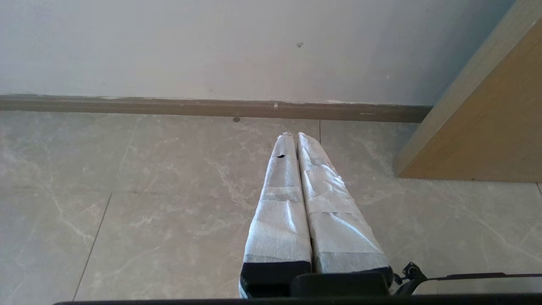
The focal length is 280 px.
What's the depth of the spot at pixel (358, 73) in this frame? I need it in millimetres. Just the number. 740
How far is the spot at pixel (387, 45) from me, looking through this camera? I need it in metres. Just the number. 0.658
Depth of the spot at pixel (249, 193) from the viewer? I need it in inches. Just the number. 30.9
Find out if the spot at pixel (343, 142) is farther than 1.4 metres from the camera no
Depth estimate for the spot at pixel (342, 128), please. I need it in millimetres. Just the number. 885
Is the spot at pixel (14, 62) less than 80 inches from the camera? yes
